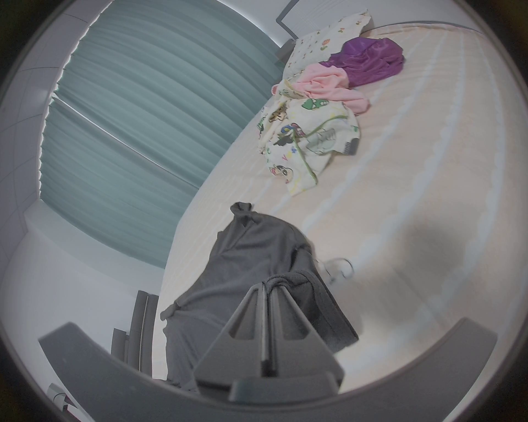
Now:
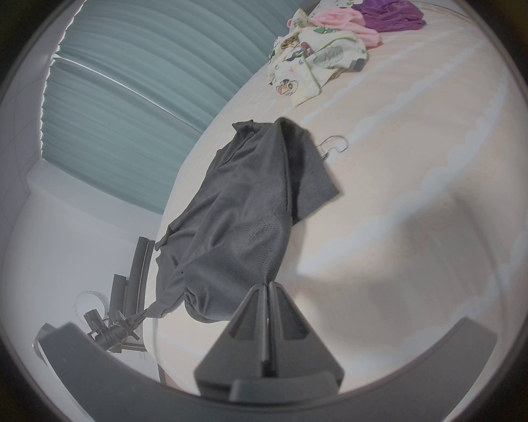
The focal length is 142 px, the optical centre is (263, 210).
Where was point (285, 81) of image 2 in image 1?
[279, 167]
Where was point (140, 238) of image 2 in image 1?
[139, 292]
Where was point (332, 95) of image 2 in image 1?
[330, 192]
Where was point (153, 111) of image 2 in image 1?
[149, 167]
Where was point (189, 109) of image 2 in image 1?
[183, 165]
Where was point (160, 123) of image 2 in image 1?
[156, 179]
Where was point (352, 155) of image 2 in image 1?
[357, 284]
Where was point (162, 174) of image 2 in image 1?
[160, 228]
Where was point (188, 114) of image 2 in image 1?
[183, 170]
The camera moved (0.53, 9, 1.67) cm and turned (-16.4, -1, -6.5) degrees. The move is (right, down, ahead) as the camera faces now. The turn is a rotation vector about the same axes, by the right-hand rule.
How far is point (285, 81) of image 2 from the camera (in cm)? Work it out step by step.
Match in image 1: (279, 167)
Lens distortion: too large to triangulate
Depth by eye: about 19.6 cm
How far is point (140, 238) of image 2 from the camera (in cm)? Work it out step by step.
Match in image 1: (139, 292)
Lens distortion: too large to triangulate
Depth by eye: about 171.1 cm
